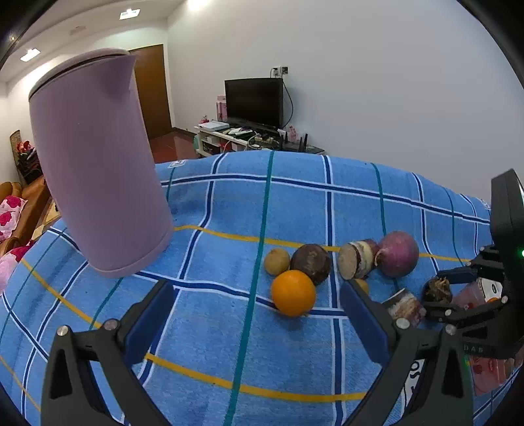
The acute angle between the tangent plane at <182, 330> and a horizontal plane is 0°.
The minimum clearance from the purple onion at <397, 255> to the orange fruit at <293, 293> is 76 mm.
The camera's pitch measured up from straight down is 53°.
